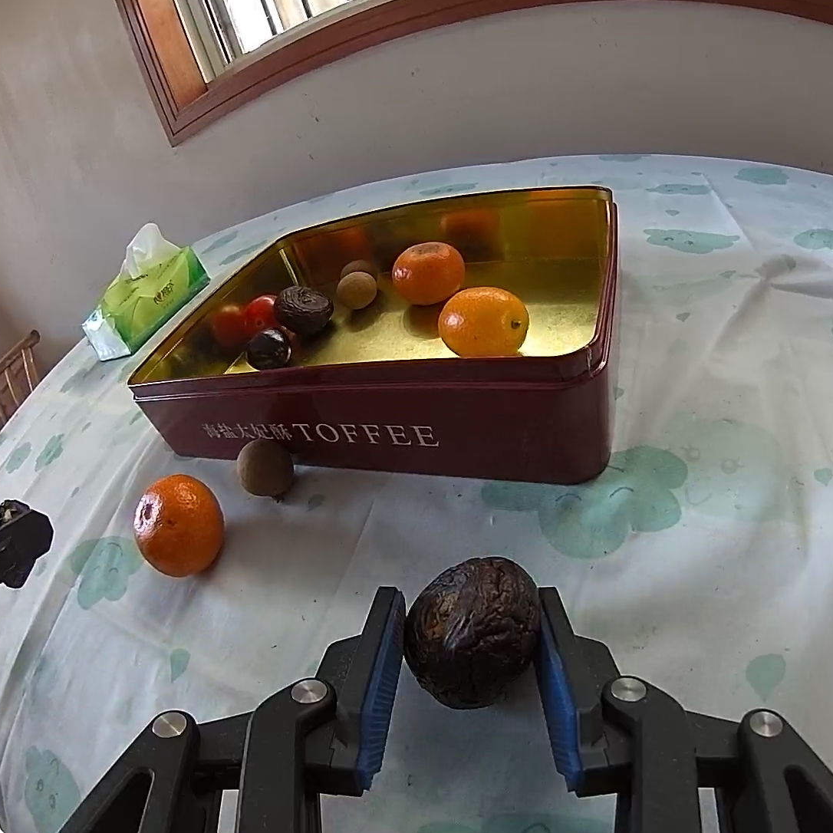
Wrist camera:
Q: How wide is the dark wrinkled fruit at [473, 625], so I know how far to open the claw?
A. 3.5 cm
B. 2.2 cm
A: A.
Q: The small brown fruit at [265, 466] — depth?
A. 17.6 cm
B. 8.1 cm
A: A.
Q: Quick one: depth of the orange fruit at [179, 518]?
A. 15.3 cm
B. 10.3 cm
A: A.
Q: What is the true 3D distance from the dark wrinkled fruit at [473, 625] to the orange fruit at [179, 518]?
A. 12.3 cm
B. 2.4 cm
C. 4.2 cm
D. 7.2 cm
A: A.
